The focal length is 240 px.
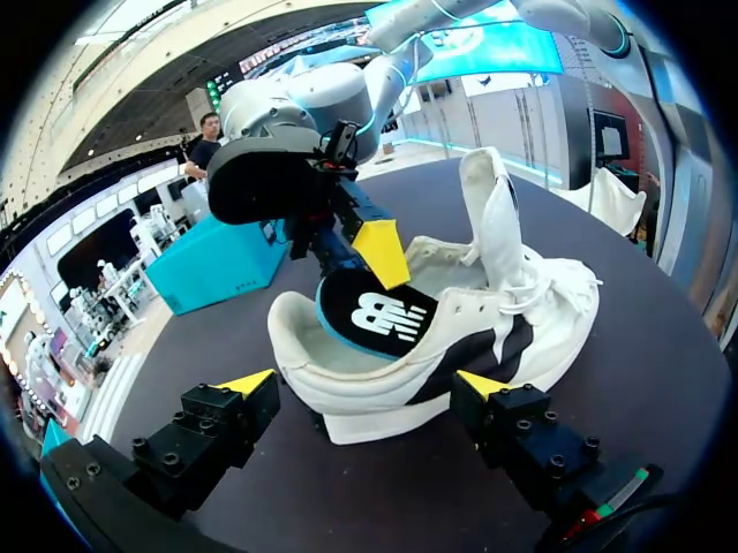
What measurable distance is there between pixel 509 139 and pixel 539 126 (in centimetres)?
79.1

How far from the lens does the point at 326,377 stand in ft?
0.428

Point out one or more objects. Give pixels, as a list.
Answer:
- tongue (490, 220)

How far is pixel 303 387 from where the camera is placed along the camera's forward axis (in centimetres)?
13.6

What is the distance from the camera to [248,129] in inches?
7.32

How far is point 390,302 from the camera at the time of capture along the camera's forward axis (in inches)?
5.72

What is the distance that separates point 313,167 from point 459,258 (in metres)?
0.123

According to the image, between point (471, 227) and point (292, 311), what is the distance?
35.0cm

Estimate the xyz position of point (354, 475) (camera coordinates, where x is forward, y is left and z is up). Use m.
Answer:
(0.145, 0.009, -0.148)

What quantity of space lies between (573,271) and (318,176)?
0.715 ft

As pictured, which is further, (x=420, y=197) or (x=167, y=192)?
(x=167, y=192)

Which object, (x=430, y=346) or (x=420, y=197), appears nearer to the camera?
(x=430, y=346)

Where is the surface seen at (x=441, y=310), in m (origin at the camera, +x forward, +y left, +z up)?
(0.120, -0.038, -0.014)

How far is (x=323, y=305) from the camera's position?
0.418 ft

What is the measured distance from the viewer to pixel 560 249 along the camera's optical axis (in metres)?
0.272

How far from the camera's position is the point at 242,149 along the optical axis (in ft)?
0.426

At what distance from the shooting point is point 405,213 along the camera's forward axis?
0.510 m

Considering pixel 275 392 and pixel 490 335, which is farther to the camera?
pixel 490 335
